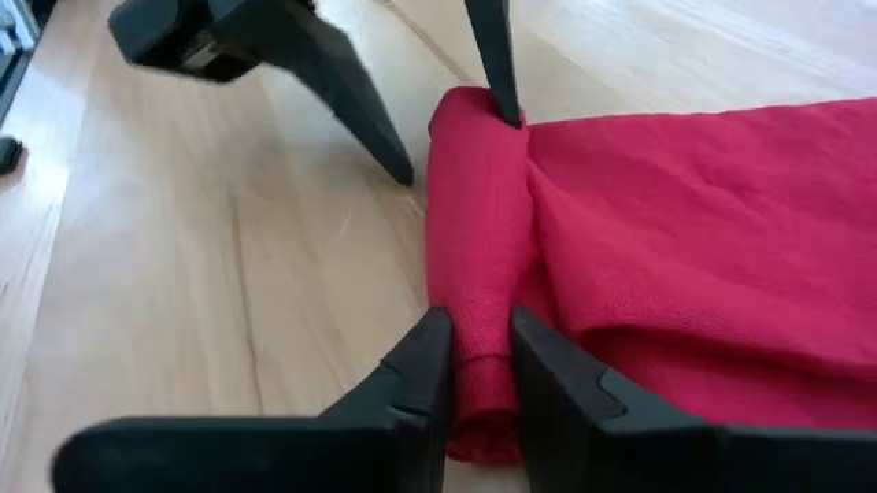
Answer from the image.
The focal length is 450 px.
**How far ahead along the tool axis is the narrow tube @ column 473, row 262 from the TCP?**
Roughly 0.4 inches.

